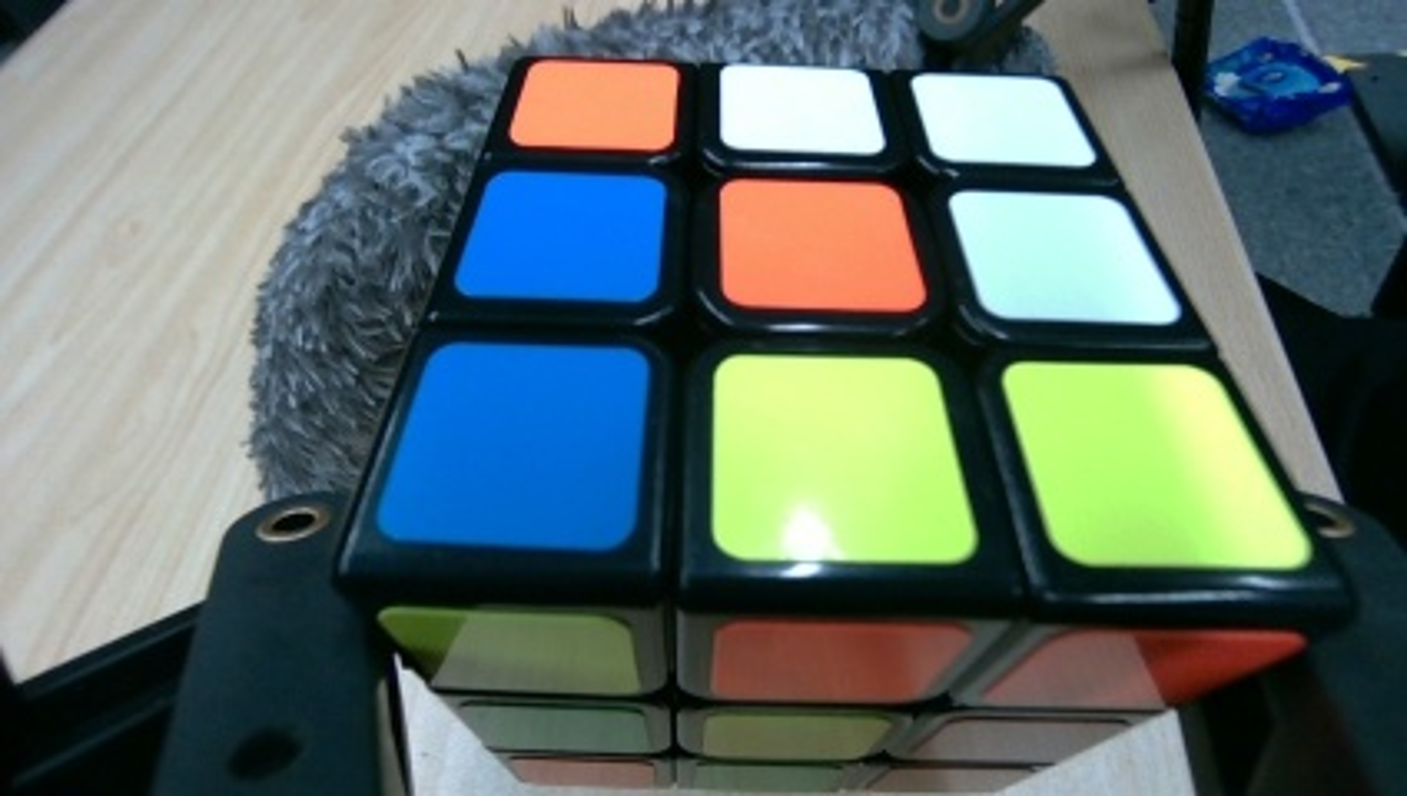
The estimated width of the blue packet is 16.8cm.
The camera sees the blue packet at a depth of 109.5cm.
